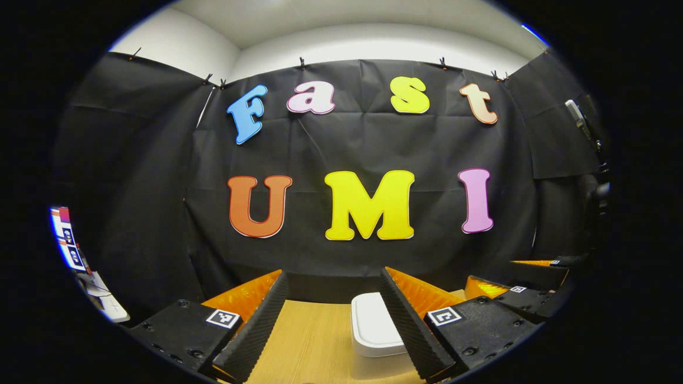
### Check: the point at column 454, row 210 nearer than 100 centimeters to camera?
Yes.

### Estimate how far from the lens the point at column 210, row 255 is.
65.6 centimeters.

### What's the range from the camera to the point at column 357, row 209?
66.4 centimeters.

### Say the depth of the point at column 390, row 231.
65.8 centimeters.

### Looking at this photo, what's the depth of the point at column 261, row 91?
74.4 centimeters.

